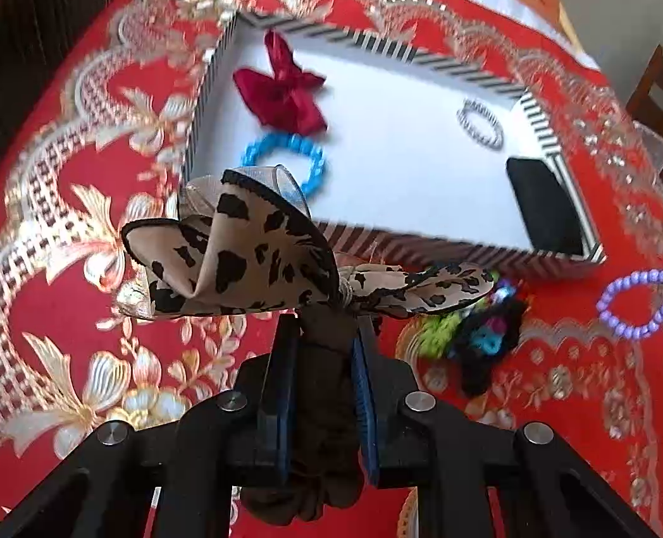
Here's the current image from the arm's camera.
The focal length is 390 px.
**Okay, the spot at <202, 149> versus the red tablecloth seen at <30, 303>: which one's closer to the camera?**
Looks like the red tablecloth seen at <30, 303>.

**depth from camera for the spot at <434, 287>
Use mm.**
Around 145 millimetres.

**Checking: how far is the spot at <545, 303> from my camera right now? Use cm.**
That's 28.1 centimetres.

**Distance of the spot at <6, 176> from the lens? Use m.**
The depth is 0.200 metres.

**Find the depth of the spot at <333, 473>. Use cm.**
Its depth is about 11.0 centimetres.

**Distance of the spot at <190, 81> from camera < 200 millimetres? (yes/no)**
No.

